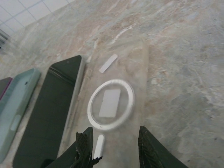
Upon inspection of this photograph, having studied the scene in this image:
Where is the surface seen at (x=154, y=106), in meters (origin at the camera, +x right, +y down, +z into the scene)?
(0.036, 0.019, 0.120)

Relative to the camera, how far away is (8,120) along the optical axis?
8.39 inches

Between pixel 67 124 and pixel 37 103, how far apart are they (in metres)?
0.069

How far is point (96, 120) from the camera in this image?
0.140 m

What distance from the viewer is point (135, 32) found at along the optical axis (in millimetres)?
184

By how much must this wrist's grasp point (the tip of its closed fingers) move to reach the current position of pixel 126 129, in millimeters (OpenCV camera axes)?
(10, 5, 25)

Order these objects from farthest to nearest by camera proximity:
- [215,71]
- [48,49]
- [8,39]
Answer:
1. [8,39]
2. [48,49]
3. [215,71]

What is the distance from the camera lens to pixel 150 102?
4.85 inches

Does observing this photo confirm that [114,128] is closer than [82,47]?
Yes

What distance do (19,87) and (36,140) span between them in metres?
0.146

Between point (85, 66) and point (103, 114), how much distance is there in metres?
0.083

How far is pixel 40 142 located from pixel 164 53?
0.165 m

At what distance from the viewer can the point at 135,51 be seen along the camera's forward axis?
165mm

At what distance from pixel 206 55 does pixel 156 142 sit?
0.320ft

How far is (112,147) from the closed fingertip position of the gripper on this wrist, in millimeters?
31

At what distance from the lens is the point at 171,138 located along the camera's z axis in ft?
0.333

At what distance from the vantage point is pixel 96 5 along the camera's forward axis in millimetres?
290

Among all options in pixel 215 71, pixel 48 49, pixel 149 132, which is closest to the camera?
pixel 149 132

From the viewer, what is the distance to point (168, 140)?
10.1 cm

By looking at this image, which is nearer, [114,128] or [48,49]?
[114,128]

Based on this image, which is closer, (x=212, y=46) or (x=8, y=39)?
(x=212, y=46)

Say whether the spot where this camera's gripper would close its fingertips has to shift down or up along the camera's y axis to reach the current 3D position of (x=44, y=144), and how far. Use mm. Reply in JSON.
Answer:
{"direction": "down", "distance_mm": 29}

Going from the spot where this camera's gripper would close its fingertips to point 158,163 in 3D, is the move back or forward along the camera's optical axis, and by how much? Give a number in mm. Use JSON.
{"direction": "back", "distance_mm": 40}

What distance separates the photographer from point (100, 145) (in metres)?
0.124

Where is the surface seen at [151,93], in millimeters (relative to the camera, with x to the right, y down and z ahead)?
(35, 9, 127)

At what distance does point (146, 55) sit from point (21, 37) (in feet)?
1.469

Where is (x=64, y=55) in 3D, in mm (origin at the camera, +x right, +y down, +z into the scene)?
(-85, -50, 239)
